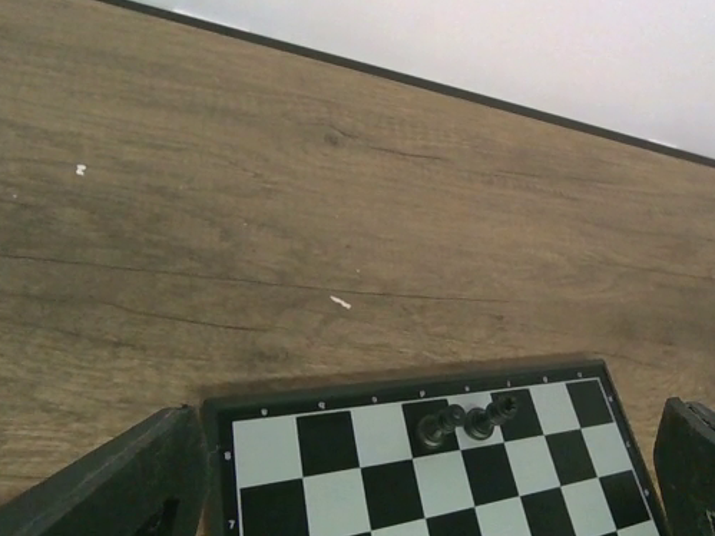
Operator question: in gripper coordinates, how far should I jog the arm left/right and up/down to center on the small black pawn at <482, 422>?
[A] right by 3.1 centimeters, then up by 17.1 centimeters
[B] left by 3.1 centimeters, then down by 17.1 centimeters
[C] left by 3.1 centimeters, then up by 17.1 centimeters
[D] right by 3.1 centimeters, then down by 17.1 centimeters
[D] right by 3.1 centimeters, then down by 17.1 centimeters

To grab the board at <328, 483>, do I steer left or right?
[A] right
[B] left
[B] left

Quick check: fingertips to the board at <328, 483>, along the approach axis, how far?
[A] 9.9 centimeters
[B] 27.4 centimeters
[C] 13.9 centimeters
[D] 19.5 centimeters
[C] 13.9 centimeters

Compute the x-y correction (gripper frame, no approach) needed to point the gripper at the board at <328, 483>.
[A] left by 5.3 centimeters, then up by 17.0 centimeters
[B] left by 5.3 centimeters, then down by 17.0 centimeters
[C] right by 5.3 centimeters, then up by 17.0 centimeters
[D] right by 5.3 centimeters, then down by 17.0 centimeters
[B] left by 5.3 centimeters, then down by 17.0 centimeters

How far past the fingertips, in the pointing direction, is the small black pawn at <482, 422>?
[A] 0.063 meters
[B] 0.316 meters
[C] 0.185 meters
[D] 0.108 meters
[C] 0.185 meters

